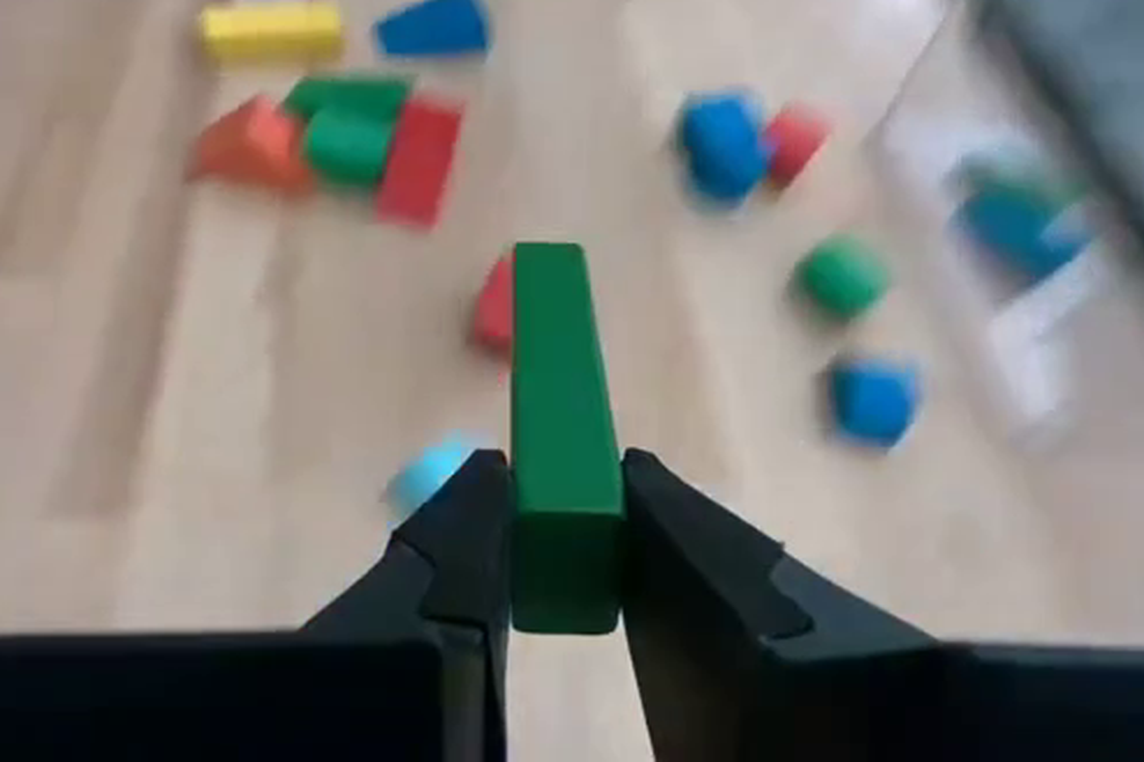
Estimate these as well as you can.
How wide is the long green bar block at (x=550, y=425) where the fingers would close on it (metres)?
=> 0.014 m
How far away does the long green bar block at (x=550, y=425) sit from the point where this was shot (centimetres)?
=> 10.3 cm
